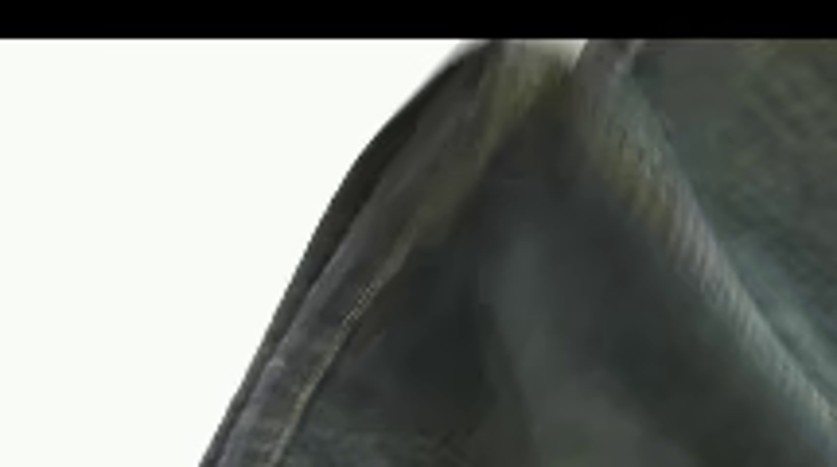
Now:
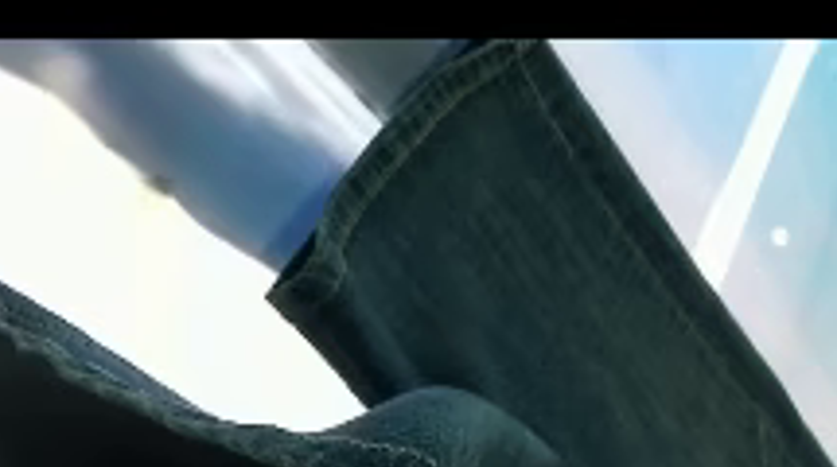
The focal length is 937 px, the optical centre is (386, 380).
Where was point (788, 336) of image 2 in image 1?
out of view
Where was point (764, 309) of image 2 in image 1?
out of view
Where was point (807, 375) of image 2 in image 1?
out of view
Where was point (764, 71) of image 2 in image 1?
out of view
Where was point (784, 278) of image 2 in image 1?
out of view
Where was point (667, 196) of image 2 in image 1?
out of view
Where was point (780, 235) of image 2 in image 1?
out of view
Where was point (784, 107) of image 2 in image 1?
out of view
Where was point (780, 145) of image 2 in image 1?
out of view
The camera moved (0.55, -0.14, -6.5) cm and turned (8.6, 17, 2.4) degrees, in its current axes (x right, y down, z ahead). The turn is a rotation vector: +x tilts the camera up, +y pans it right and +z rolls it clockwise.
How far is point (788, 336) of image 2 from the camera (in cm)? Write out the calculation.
Same point in image 1: out of view, so can't triangulate
Depth ≈ 64.1 cm
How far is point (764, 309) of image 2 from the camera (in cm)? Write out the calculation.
Same point in image 1: out of view, so can't triangulate
Depth ≈ 62.6 cm
